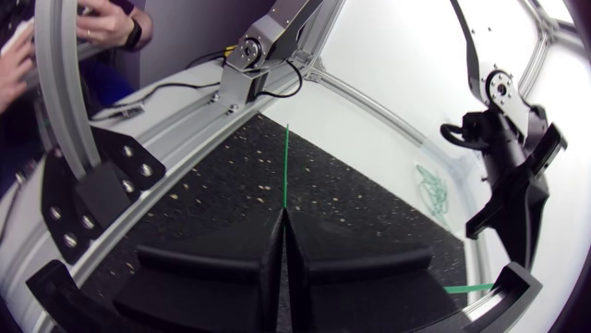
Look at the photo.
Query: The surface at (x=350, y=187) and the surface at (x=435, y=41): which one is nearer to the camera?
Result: surface at (x=350, y=187)
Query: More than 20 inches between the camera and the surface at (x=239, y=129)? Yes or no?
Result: No.
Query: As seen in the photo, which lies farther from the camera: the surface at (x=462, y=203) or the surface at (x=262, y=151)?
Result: surface at (x=462, y=203)
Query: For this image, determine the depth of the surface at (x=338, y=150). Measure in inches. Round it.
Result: 17
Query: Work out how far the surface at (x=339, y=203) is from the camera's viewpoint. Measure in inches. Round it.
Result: 12
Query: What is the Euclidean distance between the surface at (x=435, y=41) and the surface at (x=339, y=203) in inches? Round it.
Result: 24
